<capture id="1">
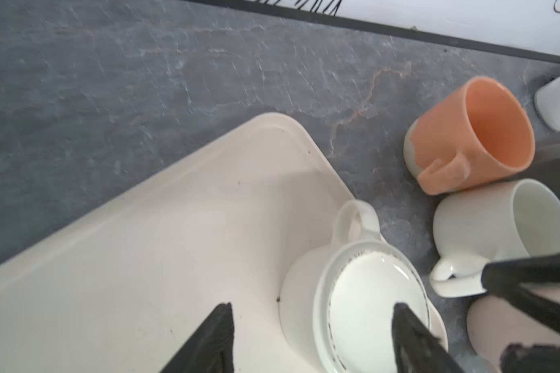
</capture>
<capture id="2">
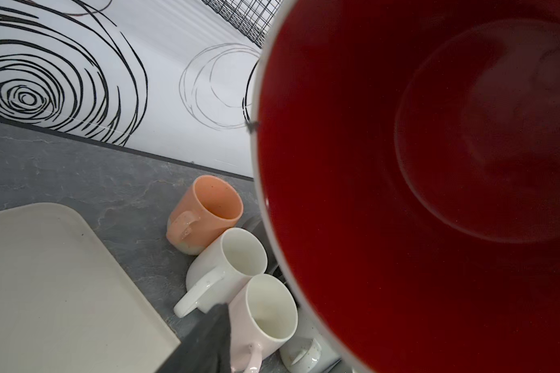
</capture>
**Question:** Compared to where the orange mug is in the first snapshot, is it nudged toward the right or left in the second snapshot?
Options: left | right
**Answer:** left

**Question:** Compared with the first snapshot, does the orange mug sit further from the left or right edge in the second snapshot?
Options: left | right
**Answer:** right

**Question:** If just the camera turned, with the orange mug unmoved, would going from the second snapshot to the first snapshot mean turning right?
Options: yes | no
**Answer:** no

